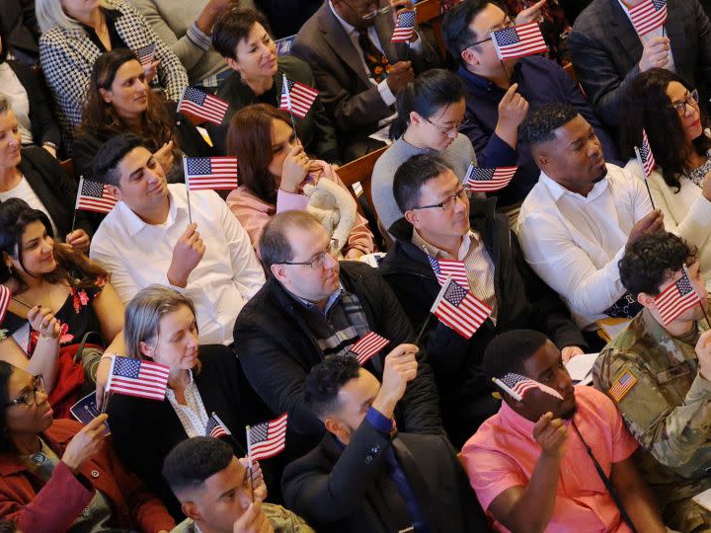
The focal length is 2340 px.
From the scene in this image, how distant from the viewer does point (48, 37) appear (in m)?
11.0

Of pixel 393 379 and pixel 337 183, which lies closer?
pixel 393 379

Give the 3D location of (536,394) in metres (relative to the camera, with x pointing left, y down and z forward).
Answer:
(-0.48, 0.34, 6.25)

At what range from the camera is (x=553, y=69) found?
10.4 m

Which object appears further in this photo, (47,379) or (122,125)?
(122,125)

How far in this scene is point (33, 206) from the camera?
31.8ft

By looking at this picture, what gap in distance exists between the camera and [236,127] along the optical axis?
30.7 feet

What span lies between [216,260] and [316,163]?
69 centimetres

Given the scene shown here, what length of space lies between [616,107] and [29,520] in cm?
432

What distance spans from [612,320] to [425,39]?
11.8ft

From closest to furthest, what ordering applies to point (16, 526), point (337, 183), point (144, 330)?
point (16, 526) → point (144, 330) → point (337, 183)

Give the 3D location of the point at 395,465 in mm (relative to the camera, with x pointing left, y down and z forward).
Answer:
(-106, 528, 6207)

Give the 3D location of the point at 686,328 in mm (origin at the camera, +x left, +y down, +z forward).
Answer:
(-956, 178, 6762)

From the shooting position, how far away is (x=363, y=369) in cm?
652

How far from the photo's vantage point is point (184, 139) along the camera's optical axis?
34.6 feet

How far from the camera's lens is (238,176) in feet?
31.5

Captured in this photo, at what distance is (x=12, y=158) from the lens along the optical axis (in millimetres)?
9578

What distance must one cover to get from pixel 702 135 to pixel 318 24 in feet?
9.01

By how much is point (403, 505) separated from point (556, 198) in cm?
235

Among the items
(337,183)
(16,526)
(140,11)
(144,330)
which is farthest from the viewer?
(140,11)

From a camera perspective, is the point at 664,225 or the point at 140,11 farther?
the point at 140,11

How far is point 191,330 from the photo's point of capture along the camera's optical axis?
25.0 ft

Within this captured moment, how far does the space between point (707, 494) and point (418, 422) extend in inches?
43.1
